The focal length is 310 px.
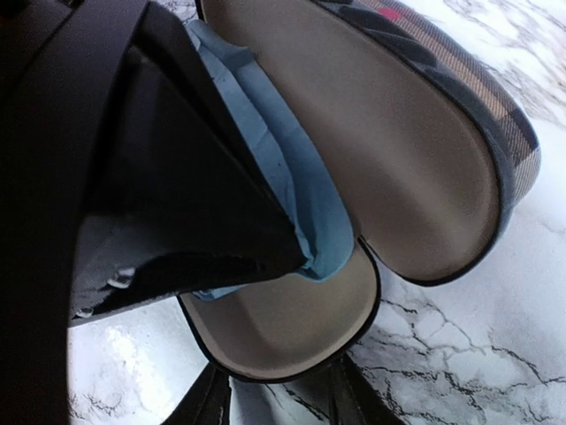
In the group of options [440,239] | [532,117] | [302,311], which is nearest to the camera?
[440,239]

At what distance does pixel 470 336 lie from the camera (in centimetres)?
9.2

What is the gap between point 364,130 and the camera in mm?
81

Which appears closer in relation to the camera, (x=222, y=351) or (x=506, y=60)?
(x=222, y=351)

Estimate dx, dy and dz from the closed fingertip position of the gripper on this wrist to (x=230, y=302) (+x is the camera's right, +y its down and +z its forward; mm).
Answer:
(-16, -21, 4)

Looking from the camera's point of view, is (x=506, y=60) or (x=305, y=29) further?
(x=506, y=60)

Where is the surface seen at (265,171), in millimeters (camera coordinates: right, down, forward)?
(-3, -13, 98)

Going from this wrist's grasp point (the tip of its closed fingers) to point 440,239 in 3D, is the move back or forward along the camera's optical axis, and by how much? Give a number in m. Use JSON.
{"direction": "back", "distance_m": 0.022}

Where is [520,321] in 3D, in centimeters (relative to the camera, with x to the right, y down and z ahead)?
(9.8, 4.5, 8.9)

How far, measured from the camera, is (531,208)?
0.105m

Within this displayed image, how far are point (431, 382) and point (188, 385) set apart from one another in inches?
3.51

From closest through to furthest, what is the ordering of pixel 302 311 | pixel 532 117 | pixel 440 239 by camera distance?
pixel 440 239 < pixel 302 311 < pixel 532 117

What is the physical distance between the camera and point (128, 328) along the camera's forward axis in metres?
0.109

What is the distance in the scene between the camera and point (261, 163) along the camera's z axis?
99 millimetres

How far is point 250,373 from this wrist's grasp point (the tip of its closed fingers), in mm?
16

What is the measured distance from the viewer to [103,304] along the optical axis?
6.0 centimetres

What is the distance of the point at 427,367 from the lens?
90 mm

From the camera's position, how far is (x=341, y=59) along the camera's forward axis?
77 mm

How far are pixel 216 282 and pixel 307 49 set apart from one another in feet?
0.246

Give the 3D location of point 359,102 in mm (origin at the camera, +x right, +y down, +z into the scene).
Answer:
(23, -30, 78)

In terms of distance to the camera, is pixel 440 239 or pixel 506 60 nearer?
pixel 440 239

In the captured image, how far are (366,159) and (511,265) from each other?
0.268 ft

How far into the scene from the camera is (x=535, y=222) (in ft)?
0.338

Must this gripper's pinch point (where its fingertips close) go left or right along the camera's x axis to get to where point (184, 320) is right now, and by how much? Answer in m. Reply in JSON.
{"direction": "left", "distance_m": 0.036}

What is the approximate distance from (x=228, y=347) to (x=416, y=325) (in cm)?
6.6

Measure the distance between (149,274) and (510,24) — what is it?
279 millimetres
